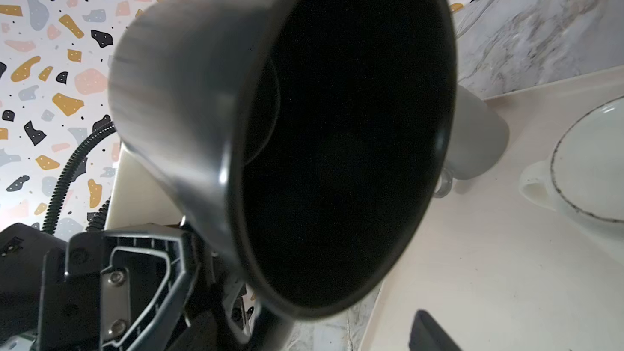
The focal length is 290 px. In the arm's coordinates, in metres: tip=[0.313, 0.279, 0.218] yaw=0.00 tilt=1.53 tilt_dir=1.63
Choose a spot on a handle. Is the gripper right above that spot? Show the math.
Handle: at (260, 343)
Where the gripper would land: (315, 327)
Gap right in the image ≈ -0.008 m
Gap up in the image ≈ -0.006 m
Image right, in the arm's axes = (cos(yaw), sin(yaw)) = (cos(0.00), sin(0.00)) = (1.000, 0.000)
Image up, in the arm's axes = (-sin(yaw), cos(yaw)) = (0.000, 1.000)
Move = gap right · image right + gap up · image up = -0.008 · (1.000, 0.000) + (-0.006) · (0.000, 1.000) = (-0.008, -0.006) m
New position = tip + move = (0.313, 0.279) + (-0.008, -0.006) = (0.305, 0.273) m
Distance to move = √((-0.008)² + (-0.006)²) = 0.010 m
Lined up (within 0.02 m)? 0.010 < 0.02, so yes
